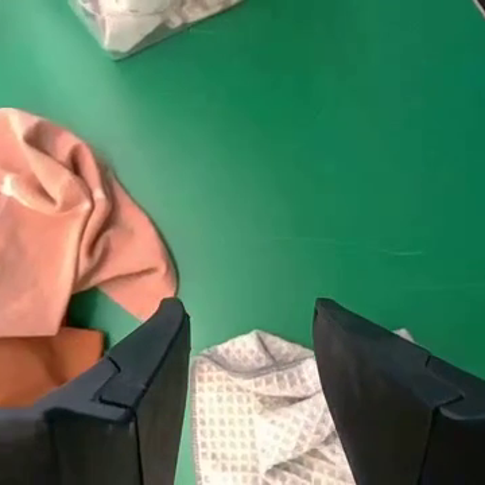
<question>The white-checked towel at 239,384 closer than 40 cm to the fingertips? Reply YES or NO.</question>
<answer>YES.</answer>
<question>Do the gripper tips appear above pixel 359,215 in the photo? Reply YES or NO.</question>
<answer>NO.</answer>
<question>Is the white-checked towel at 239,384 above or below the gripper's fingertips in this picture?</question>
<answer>Below.</answer>
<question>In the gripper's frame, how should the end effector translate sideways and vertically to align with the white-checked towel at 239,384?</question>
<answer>Right by 0.9 cm; down by 13.0 cm.</answer>
